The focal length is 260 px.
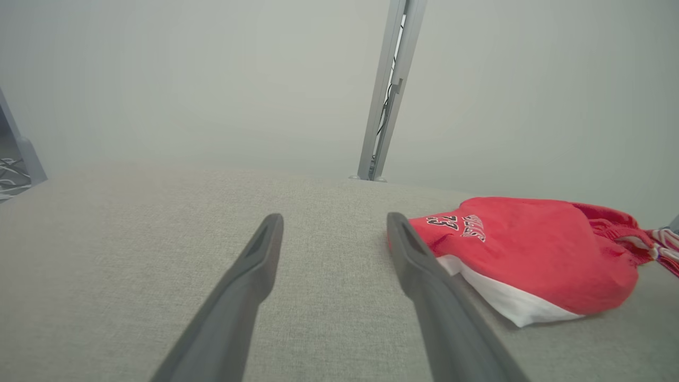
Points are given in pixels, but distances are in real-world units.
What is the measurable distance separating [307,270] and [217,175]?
0.23 metres

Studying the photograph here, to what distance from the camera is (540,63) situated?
0.59 meters

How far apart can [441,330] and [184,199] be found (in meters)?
0.33

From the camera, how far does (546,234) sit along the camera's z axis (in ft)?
0.83

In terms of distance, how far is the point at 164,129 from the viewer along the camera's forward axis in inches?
26.24

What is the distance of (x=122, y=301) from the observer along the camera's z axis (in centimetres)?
18.9

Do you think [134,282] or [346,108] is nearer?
[134,282]

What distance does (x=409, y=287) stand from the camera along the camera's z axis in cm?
8.0

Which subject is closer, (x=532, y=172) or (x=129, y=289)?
(x=129, y=289)

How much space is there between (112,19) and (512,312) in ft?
2.83

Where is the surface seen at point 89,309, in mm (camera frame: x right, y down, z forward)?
(-182, 80, 181)

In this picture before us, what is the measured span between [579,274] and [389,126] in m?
0.53

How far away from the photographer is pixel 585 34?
21.79 inches

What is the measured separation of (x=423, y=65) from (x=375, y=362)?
620 millimetres

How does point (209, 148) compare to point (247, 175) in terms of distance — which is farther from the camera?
point (209, 148)

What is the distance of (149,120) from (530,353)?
2.782 feet

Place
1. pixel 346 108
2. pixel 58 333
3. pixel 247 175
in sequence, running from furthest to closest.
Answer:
pixel 346 108
pixel 247 175
pixel 58 333

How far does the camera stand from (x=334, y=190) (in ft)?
1.26

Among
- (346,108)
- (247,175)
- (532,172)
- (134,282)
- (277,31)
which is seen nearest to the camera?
(134,282)

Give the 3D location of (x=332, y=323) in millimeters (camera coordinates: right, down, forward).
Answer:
(-5, 94, 197)

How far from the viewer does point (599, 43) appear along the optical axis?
562mm

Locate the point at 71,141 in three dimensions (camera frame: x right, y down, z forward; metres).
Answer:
(-0.742, -0.161, 0.687)

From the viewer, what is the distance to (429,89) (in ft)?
2.05
